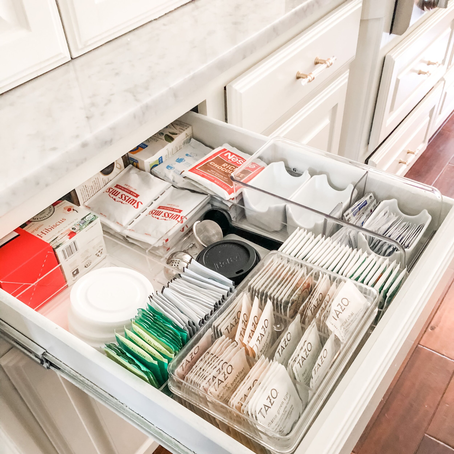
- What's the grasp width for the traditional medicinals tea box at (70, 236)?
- About 6.8 centimetres
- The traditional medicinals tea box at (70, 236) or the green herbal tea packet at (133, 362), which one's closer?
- The green herbal tea packet
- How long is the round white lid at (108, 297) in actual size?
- About 10.4 centimetres
